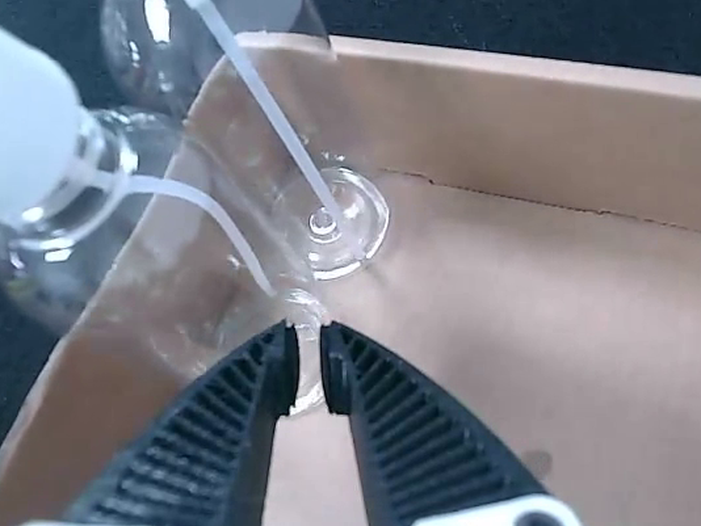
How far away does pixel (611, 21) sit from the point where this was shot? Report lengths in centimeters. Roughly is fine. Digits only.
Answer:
18
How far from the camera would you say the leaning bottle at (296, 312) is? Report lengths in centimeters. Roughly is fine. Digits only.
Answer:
16
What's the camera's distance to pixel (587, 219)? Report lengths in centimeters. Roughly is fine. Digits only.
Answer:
15
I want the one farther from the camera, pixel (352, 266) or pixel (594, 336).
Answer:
pixel (352, 266)
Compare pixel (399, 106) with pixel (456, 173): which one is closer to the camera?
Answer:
pixel (399, 106)
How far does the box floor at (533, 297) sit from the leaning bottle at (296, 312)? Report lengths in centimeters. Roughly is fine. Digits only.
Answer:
6
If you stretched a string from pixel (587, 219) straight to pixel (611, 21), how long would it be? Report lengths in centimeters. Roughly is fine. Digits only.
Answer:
7
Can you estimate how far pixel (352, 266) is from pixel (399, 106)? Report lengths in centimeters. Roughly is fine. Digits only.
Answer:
5
